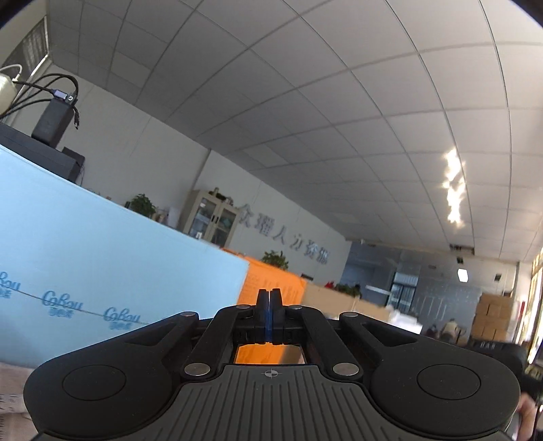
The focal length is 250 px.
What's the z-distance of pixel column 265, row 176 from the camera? Roughly 4.41 meters from the viewpoint.
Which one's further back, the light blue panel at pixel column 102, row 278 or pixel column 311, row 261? Pixel column 311, row 261, it's more distant.
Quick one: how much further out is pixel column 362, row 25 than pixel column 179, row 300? It's 0.82 meters deeper.
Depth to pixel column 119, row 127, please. Around 3.00 meters.
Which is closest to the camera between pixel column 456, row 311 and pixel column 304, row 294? Pixel column 304, row 294 is in front.
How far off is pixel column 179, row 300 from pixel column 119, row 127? Around 3.78 meters.
